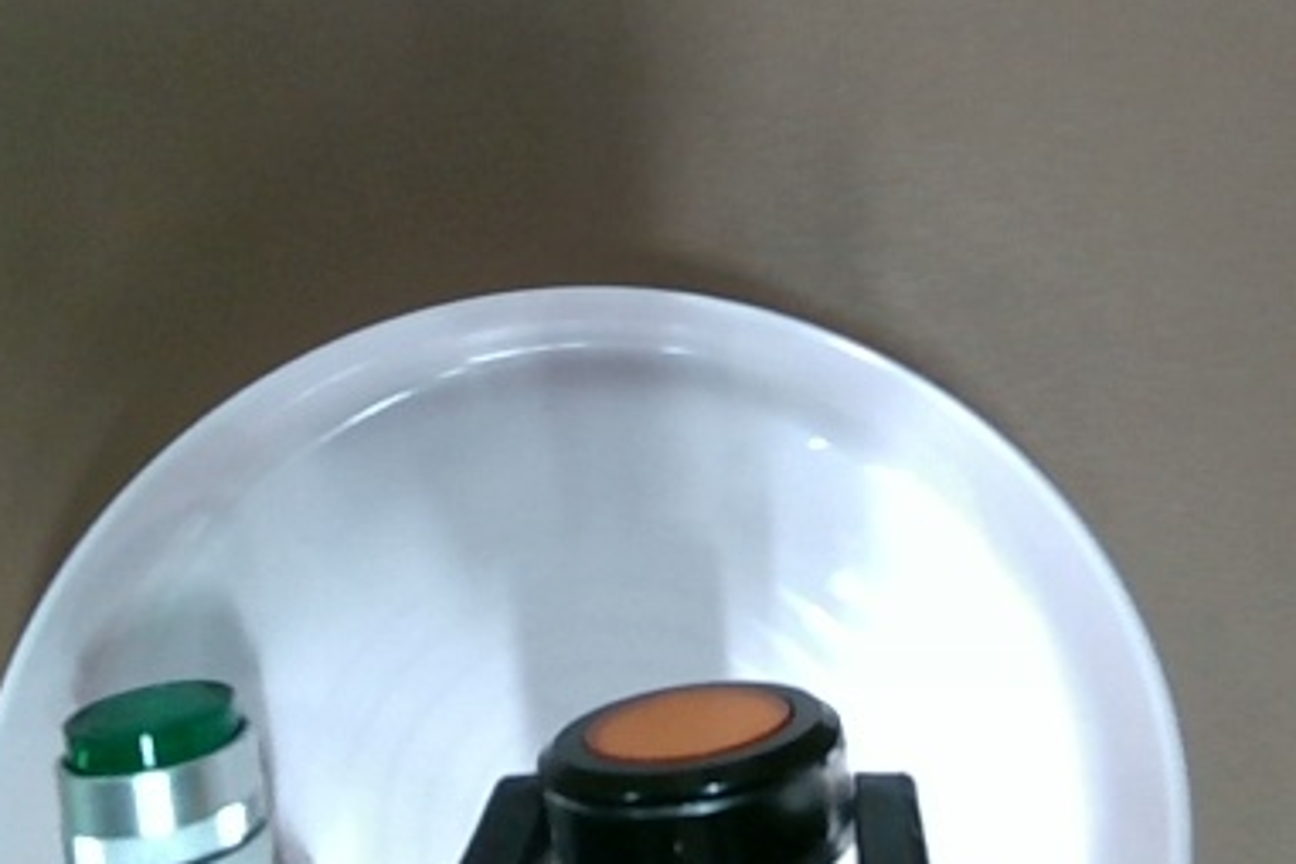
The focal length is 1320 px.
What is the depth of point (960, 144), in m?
0.212
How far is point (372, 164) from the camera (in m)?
0.201
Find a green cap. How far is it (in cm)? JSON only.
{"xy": [158, 726], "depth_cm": 17.8}
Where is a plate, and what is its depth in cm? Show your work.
Location: (515, 511)
Edges: (7, 674), (1142, 625)
Size in the image = sqrt((1142 - 7)^2 + (674 - 625)^2) = 1136 px
True size: about 16.6 cm
Depth = focal length * true size / size in the image = 1320 * 16.6 / 1136 = 19.3 cm
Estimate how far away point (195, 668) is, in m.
0.195
